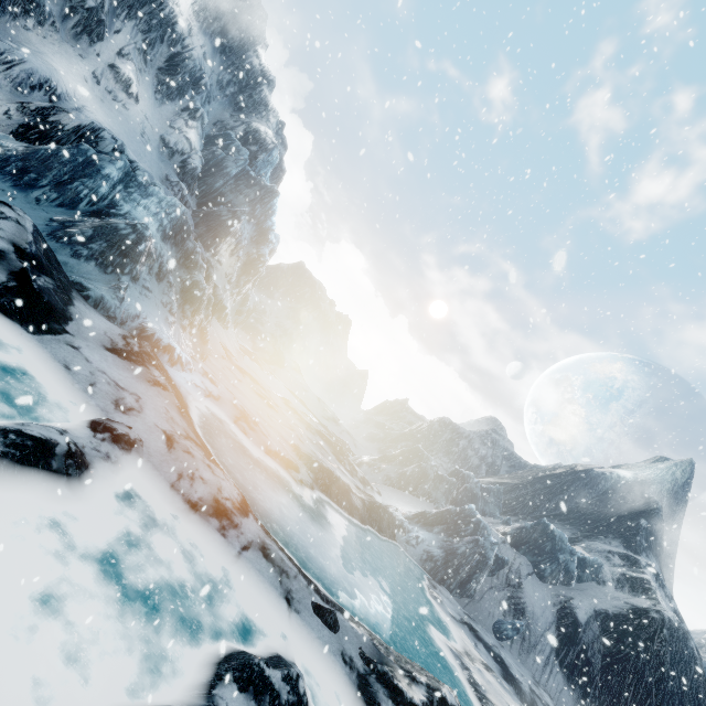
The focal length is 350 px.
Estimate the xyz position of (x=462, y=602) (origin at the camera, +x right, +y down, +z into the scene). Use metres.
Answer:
(7.80, 17.76, 25.09)

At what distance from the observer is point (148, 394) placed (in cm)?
961

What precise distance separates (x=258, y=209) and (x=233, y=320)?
37.4 ft

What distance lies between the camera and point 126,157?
53.6ft

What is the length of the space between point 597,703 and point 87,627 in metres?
32.7

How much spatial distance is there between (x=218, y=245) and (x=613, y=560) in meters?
48.2

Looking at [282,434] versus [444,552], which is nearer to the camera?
[282,434]

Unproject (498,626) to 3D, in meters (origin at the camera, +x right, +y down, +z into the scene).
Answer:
(10.06, 18.93, 24.47)

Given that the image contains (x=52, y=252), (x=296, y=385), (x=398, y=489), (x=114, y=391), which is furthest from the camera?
(x=296, y=385)

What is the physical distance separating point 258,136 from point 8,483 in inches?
1563

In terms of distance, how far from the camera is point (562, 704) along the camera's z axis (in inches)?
861

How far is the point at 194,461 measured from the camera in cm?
859

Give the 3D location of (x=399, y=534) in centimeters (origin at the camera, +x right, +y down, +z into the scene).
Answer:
(343, 1327, 2581)

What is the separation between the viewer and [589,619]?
27.0 metres

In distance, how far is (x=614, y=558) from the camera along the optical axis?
1396 inches

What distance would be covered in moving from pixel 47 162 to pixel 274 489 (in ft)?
50.4

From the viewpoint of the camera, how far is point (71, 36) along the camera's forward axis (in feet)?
66.3

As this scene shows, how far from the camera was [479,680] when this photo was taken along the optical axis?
45.4 ft

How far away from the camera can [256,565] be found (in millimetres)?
7691

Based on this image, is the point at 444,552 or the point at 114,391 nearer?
the point at 114,391

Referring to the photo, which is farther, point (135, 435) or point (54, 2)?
point (54, 2)

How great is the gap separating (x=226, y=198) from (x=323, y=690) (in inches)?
1363

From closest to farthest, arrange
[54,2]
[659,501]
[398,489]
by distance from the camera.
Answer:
[54,2]
[398,489]
[659,501]
